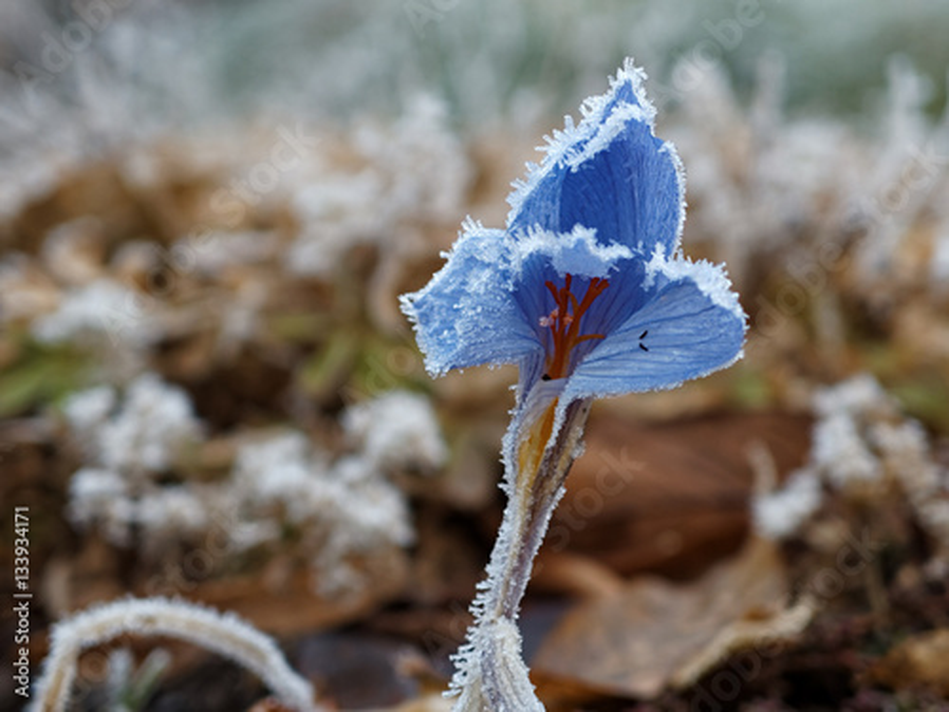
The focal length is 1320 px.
To grasp the frost-covered stem @ (x=534, y=513), the gripper must open about 0.6 centimeters.
Measured across, the blue petal @ (x=608, y=175) comes to 2.2 centimeters.
To grasp the blue crocus flower @ (x=585, y=268), the gripper must open about 4.0 centimeters.
The blue petal @ (x=608, y=175) lies at roughly 16.5 centimeters from the camera.
